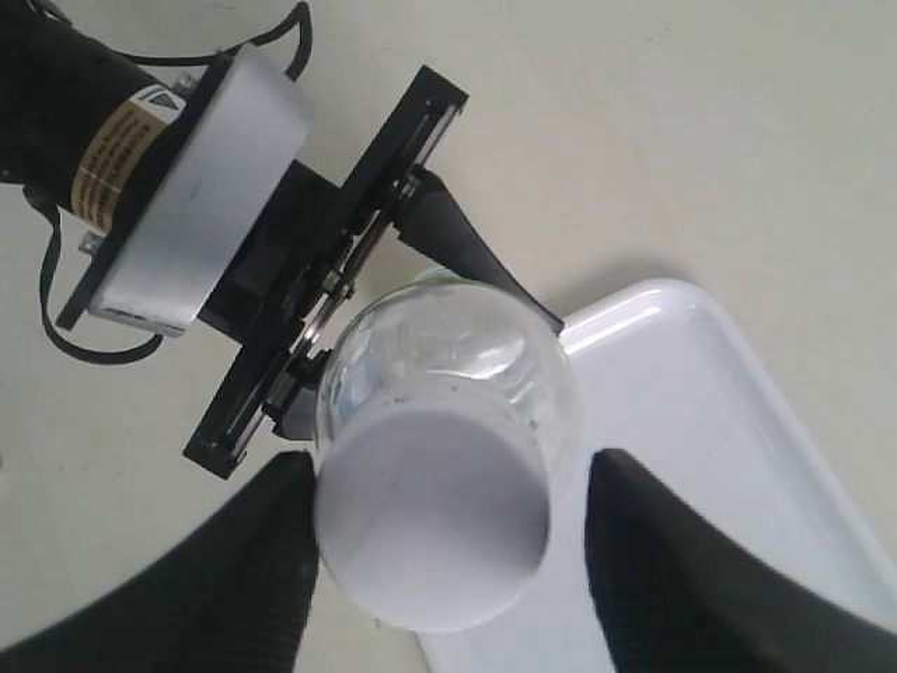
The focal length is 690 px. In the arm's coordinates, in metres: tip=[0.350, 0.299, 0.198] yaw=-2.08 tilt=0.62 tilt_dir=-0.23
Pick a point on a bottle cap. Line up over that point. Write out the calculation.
Bottle cap: pixel (432, 520)
Spot straight below the gripper: (455, 504)
Offset right in the image ≈ 0.000 m
Offset up in the image ≈ -0.001 m
Image right, in the arm's axes = (cos(yaw), sin(yaw)) = (cos(-2.08), sin(-2.08)) = (-0.487, -0.873)
Image up, in the arm's axes = (-sin(yaw), cos(yaw)) = (0.873, -0.487)
Move = offset right · image right + offset up · image up = 0.000 · (-0.487, -0.873) + (-0.001) · (0.873, -0.487) = (-0.001, 0.000) m
Target = tip + move = (0.350, 0.299) + (-0.001, 0.000) = (0.349, 0.299) m
Distance to move = √((-0.001)² + 0.000²) = 0.001 m
Lined up before moving (within 0.02 m)? 0.001 < 0.02, so yes
